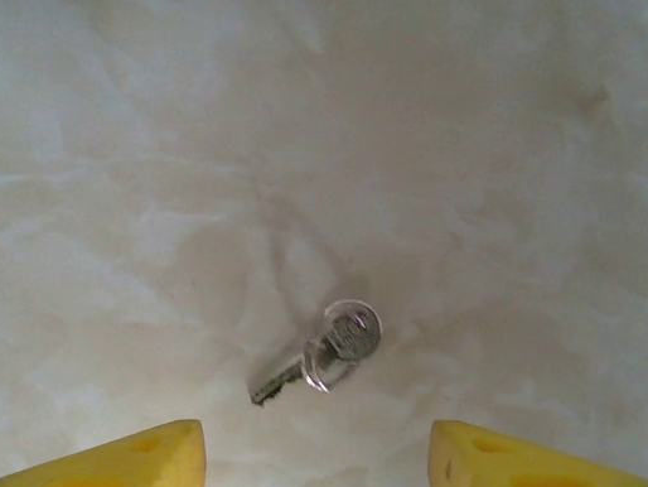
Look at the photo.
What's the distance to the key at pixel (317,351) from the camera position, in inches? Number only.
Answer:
5.2
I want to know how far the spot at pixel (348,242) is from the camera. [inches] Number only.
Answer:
5.2
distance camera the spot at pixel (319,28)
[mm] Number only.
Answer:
130
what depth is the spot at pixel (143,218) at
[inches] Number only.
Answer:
4.8
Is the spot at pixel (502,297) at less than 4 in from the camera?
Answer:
nope
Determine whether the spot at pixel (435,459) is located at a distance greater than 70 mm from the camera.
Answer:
yep
